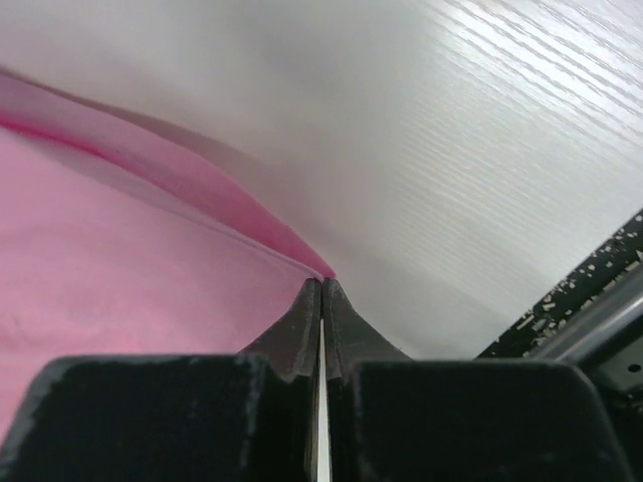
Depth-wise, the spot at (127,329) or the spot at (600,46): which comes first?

the spot at (600,46)

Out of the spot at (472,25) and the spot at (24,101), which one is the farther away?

the spot at (24,101)

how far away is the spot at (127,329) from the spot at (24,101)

6 inches

